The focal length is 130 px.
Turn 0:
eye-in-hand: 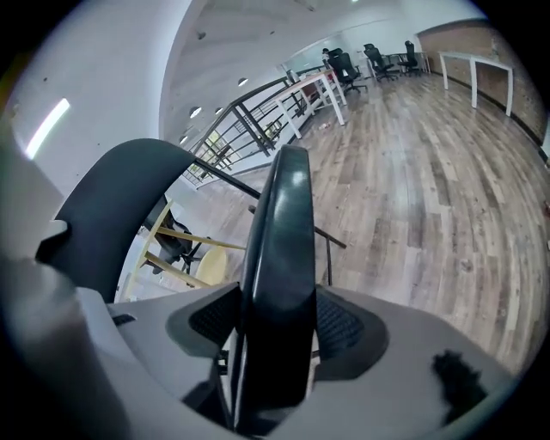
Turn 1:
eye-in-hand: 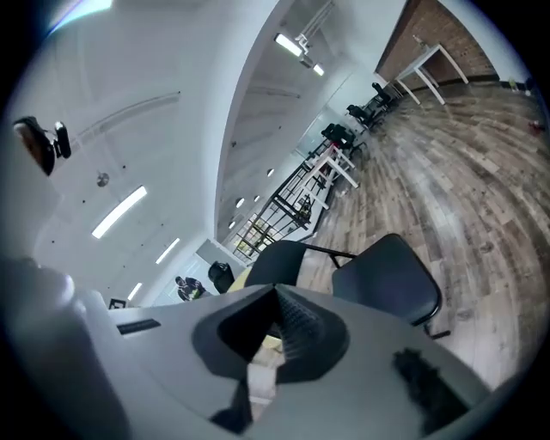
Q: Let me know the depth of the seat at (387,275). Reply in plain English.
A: The camera sees the seat at (387,275) at a depth of 0.370 m.
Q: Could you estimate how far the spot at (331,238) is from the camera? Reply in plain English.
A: The picture puts the spot at (331,238) at a depth of 1.647 m.
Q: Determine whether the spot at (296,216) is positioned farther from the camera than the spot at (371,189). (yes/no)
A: yes
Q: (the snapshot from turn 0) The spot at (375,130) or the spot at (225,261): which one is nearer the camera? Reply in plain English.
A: Between the spot at (375,130) and the spot at (225,261), the lens is nearest to the spot at (225,261).
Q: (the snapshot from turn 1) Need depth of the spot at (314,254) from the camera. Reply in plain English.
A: The spot at (314,254) lies at roughly 1.743 m from the camera.
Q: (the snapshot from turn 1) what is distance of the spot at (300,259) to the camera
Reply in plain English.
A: The distance between the lens and the spot at (300,259) is 0.575 m.
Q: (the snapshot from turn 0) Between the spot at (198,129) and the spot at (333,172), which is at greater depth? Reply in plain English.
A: Of the spot at (198,129) and the spot at (333,172), the one with the larger depth is the spot at (198,129).
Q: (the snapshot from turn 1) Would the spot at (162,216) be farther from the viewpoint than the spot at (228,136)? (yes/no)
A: yes
